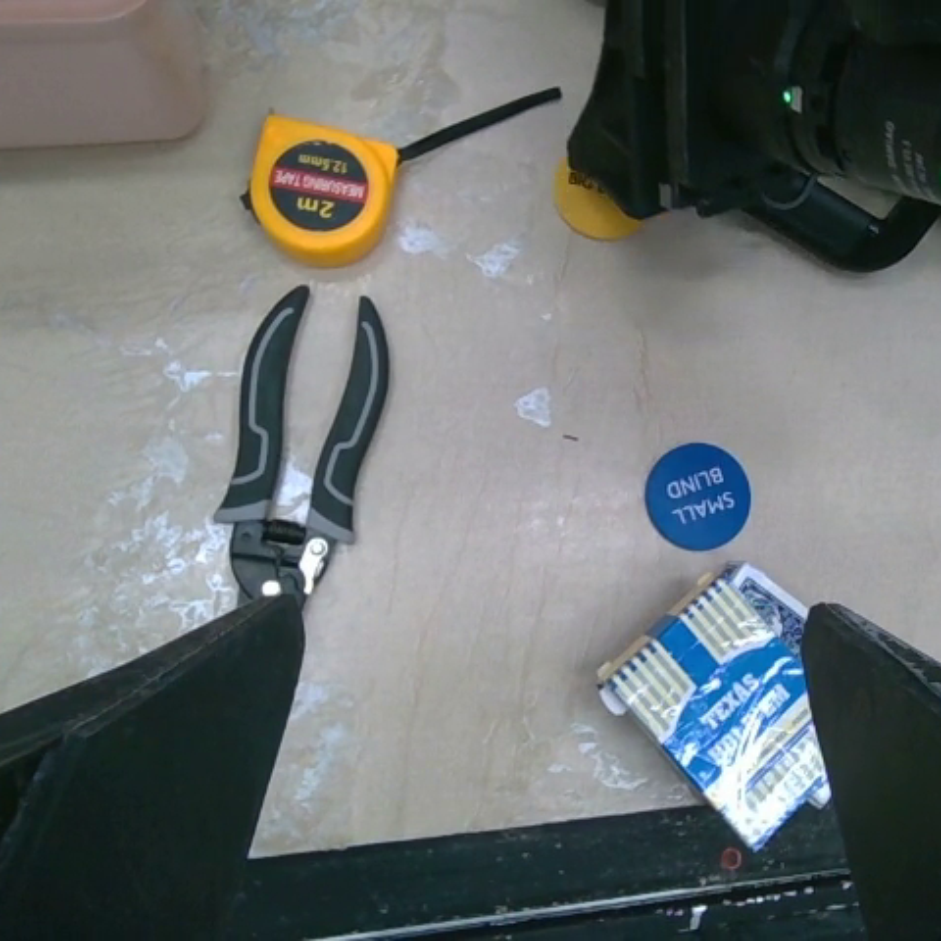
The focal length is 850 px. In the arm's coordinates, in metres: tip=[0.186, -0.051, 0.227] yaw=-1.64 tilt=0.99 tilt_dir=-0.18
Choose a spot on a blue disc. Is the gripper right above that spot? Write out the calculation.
Blue disc: at (694, 485)
Spot straight below the gripper: (487, 604)
Gap right in the image ≈ 0.093 m
Gap up in the image ≈ 0.054 m
Image right, in the arm's axes = (cos(yaw), sin(yaw)) = (cos(-1.64), sin(-1.64)) = (-0.069, -0.998)
Image up, in the arm's axes = (-sin(yaw), cos(yaw)) = (0.998, -0.069)
Move = gap right · image right + gap up · image up = 0.093 · (-0.069, -0.998) + 0.054 · (0.998, -0.069) = (0.047, -0.097) m
New position = tip + move = (0.186, -0.051) + (0.047, -0.097) = (0.233, -0.148) m
Length of the move = √(0.047² + (-0.097)²) = 0.108 m
Lined up (within 0.02 m)? 0.108 ≥ 0.02, so no
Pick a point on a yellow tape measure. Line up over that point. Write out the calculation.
Yellow tape measure: at (324, 171)
Spot straight below the gripper: (487, 604)
Gap right in the image ≈ -0.074 m
Gap up in the image ≈ 0.179 m
Image right, in the arm's axes = (cos(yaw), sin(yaw)) = (cos(-1.64), sin(-1.64)) = (-0.069, -0.998)
Image up, in the arm's axes = (-sin(yaw), cos(yaw)) = (0.998, -0.069)
Move = gap right · image right + gap up · image up = -0.074 · (-0.069, -0.998) + 0.179 · (0.998, -0.069) = (0.184, 0.062) m
New position = tip + move = (0.186, -0.051) + (0.184, 0.062) = (0.370, 0.011) m
Length of the move = √(0.184² + 0.062²) = 0.194 m
Lined up before the move (within 0.02 m)? 0.194 ≥ 0.02, so no
